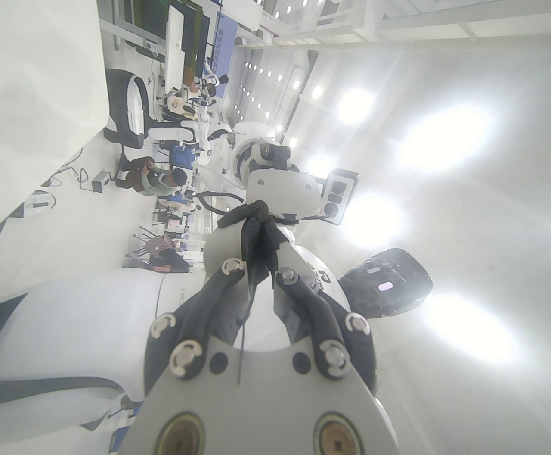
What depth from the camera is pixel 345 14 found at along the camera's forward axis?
5.094 metres

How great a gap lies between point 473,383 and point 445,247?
260.2 centimetres

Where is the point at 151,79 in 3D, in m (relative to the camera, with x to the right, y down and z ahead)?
(-2.017, -2.599, 3.421)

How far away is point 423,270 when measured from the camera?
51.6 cm

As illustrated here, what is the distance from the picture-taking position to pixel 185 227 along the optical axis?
6.364 meters

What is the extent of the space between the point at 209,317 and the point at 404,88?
21.831 feet

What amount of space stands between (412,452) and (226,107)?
11.317 metres

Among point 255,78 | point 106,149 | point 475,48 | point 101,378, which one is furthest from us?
point 255,78

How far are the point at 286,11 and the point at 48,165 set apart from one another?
352.90 inches

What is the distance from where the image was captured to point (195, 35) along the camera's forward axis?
2.292m

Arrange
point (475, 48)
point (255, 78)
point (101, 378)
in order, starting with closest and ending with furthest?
point (101, 378)
point (475, 48)
point (255, 78)

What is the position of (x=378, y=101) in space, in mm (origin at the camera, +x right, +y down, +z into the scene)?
(3026, -3309, 5110)

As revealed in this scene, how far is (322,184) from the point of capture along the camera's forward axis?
0.841 ft

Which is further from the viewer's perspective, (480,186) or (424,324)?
(424,324)

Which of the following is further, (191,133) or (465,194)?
(465,194)

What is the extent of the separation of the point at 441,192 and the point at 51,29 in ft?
18.937

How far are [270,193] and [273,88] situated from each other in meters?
9.091

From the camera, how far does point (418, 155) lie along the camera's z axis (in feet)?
14.765

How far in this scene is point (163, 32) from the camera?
210.8 centimetres

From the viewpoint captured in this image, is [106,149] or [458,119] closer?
[106,149]

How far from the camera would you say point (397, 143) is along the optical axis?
480.8cm

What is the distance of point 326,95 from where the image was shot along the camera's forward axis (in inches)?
241.17

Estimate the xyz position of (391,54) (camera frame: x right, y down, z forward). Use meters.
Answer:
(3.161, -4.301, 4.809)
